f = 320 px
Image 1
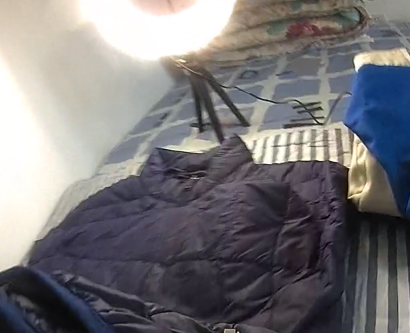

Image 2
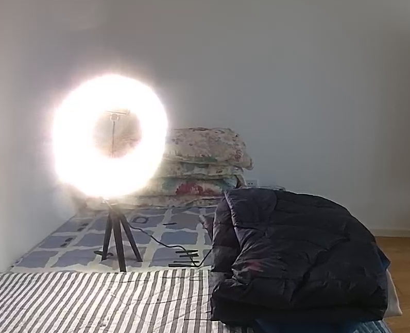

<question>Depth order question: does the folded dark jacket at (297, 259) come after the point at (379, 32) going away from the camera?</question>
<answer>Nope</answer>
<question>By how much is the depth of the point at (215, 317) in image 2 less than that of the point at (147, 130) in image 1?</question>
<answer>0.405 m</answer>
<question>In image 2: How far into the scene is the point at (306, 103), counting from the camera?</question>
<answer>1.610 m</answer>
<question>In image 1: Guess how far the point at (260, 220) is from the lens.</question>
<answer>0.322 m</answer>
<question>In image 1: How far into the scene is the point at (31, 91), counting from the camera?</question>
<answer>0.675 m</answer>
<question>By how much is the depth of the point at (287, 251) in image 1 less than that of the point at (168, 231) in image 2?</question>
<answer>0.621 m</answer>
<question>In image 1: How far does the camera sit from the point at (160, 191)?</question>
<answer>0.480 m</answer>
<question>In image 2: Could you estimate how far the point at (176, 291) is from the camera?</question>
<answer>0.573 m</answer>
